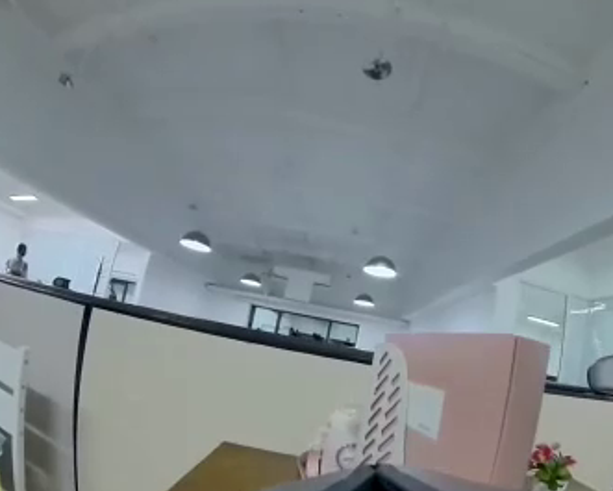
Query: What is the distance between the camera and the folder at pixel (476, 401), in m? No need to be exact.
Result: 0.2m
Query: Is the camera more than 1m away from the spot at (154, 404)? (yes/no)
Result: no
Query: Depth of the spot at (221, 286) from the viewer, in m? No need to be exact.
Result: 7.5m
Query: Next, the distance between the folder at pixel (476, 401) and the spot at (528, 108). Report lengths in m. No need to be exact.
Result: 3.2m
